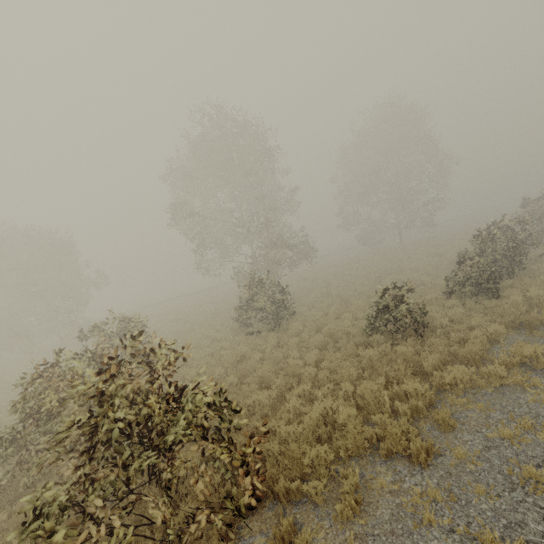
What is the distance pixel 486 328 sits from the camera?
9383mm

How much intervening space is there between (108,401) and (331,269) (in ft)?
100

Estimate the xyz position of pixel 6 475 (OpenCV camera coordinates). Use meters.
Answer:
(-6.68, 5.12, 6.84)

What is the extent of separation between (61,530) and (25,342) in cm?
2792

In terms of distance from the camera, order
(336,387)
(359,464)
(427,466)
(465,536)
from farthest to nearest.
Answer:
1. (336,387)
2. (359,464)
3. (427,466)
4. (465,536)

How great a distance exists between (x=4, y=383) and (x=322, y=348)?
76.6 feet

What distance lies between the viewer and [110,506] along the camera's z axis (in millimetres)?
6270

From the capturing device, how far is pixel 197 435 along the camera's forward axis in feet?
15.1

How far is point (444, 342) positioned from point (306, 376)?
15.2 feet

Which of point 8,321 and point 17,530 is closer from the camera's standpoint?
point 17,530

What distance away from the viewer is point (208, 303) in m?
30.6

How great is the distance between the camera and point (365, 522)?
4.35 metres

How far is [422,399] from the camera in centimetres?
661

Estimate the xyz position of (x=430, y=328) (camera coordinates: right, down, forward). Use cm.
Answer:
(611, 218, 1048)

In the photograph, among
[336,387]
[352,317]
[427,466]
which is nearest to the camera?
[427,466]

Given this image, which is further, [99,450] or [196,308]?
[196,308]

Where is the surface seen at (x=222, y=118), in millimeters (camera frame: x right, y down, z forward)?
(-4048, -12489, 22141)

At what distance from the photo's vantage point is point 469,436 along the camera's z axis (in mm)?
5445

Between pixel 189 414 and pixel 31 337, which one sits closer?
pixel 189 414

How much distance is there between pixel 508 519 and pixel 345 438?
2937 millimetres

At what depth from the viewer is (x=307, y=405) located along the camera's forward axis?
293 inches

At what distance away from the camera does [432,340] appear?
31.1 feet
